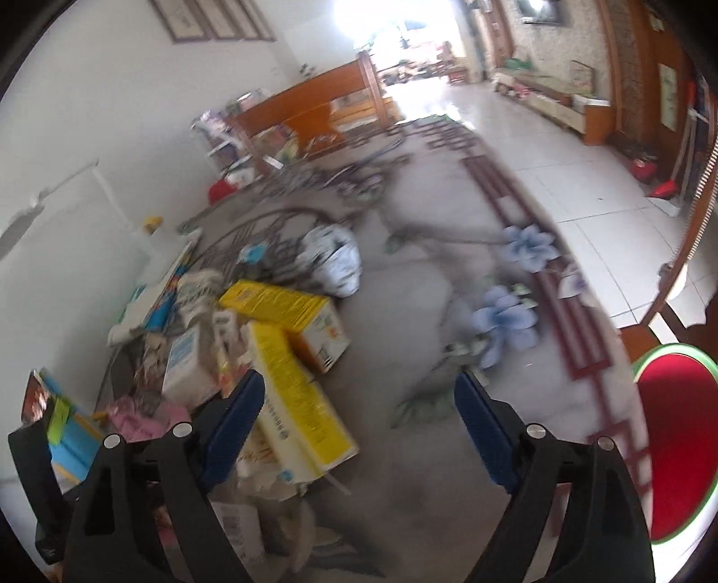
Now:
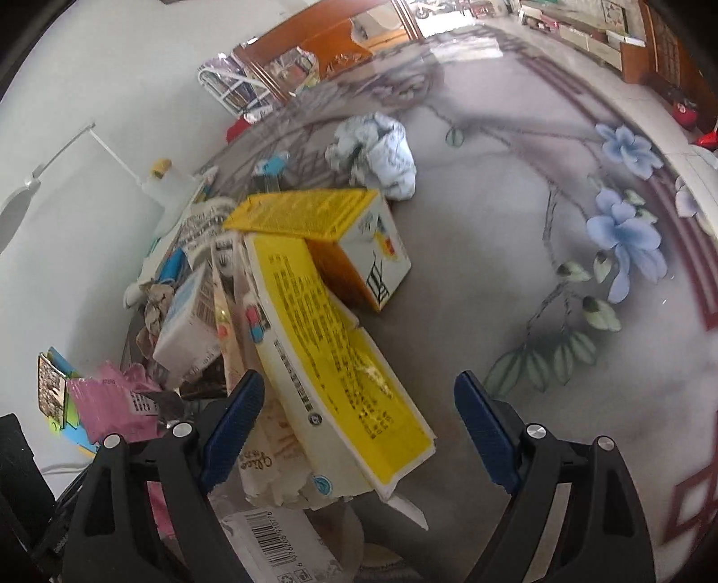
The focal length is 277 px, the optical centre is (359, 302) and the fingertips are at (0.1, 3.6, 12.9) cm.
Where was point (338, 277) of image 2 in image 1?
[300, 350]
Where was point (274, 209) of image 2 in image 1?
[261, 299]
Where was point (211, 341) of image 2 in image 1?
[209, 385]
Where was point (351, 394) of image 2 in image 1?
[305, 418]
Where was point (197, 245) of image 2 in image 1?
[192, 309]
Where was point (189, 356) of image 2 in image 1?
[191, 394]
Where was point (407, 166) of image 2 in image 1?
[353, 270]
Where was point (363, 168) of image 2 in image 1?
[321, 272]
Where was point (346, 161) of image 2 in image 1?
[310, 264]
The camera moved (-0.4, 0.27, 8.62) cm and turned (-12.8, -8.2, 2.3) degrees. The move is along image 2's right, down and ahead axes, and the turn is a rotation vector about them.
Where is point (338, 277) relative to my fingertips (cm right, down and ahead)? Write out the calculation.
Match in image 1: (300, 350)
Lens distortion: too large to triangulate
Depth: about 13.9 cm
Right of the camera = (x - centre x) * depth / focal length = (338 - 359) * 13.9 / 277 = -1.1 cm
Down from the camera = (y - centre y) * depth / focal length = (277 - 302) * 13.9 / 277 = -1.3 cm
Offset = (right, down, depth) - fingertips = (-1.1, -1.3, 13.9) - (0.1, 3.6, 12.9) = (-1.2, -4.9, 1.0) cm
If I closed now, would that point be between the fingertips? no
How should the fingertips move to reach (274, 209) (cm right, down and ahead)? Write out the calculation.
Match in image 1: (261, 299)
Lens distortion: too large to triangulate
Depth: about 15.3 cm
Right of the camera: about -5.0 cm
Down from the camera: about -5.5 cm
Offset = (right, down, depth) - fingertips = (-5.0, -5.5, 15.3) - (0.1, 3.6, 12.9) = (-5.1, -9.1, 2.4) cm
If I closed now, would that point be between the fingertips? no
